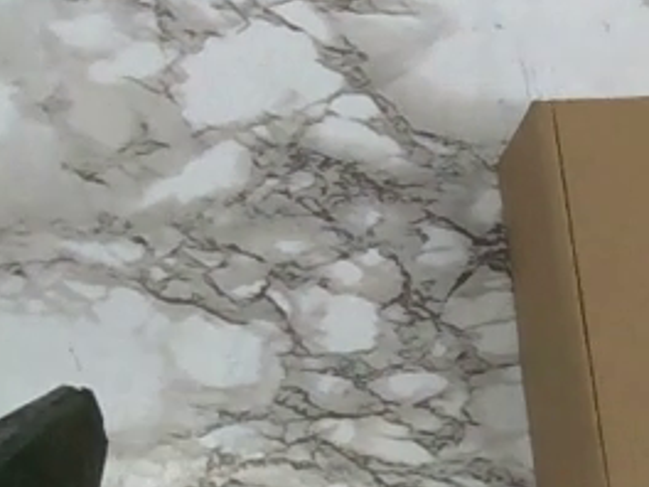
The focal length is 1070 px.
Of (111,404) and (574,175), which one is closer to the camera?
(574,175)

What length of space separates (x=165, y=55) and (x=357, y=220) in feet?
0.301

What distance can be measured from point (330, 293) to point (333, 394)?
0.035m

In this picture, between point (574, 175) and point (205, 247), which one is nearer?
point (574, 175)

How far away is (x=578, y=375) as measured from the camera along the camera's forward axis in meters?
0.312

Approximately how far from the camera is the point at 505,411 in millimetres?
366

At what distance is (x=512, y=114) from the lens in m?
0.399

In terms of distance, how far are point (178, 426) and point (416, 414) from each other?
80mm

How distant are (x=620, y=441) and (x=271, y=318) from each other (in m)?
0.129

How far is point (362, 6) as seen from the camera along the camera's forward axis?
1.337ft

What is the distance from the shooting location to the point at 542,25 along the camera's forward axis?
410 millimetres

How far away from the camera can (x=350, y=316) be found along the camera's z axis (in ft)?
1.224

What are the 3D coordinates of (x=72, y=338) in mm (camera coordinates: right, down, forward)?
(-82, 32, 366)

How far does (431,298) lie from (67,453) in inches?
9.69

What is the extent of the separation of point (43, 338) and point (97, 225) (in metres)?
0.042

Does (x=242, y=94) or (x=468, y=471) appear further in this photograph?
(x=242, y=94)

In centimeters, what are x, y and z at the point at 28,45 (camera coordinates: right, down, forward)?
(-10.3, -7.0, 39.5)

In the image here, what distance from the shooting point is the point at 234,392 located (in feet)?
1.193

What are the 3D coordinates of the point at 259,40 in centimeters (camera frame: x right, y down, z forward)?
(-2.2, -7.4, 40.1)

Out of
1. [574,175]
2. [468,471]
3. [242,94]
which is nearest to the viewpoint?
[574,175]

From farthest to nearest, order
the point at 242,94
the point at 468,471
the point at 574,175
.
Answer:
the point at 242,94
the point at 468,471
the point at 574,175

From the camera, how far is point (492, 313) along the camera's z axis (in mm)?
376

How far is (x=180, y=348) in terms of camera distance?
1.204 feet
